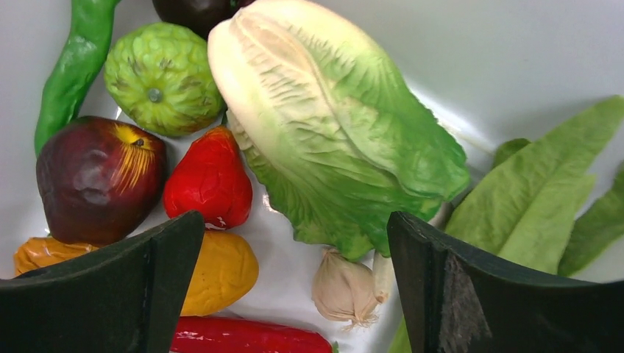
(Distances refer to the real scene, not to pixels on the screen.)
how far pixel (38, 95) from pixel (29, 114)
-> 14 millimetres
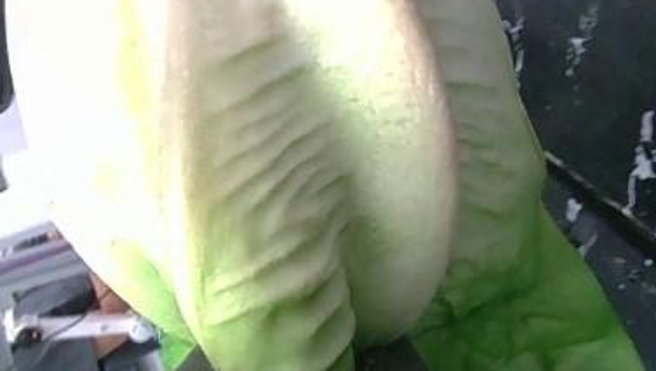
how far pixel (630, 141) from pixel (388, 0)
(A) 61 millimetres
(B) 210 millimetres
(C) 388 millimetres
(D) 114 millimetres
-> B
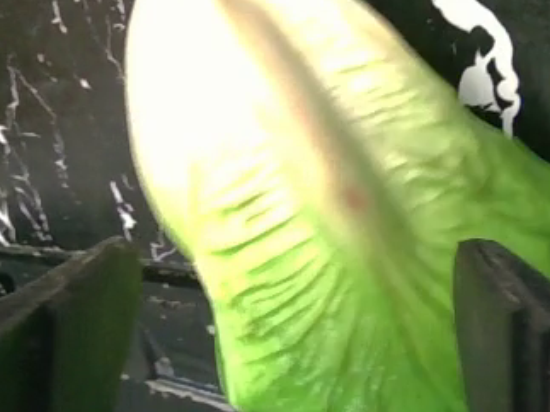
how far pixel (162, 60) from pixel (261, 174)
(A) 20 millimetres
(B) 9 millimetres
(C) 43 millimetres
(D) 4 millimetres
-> C
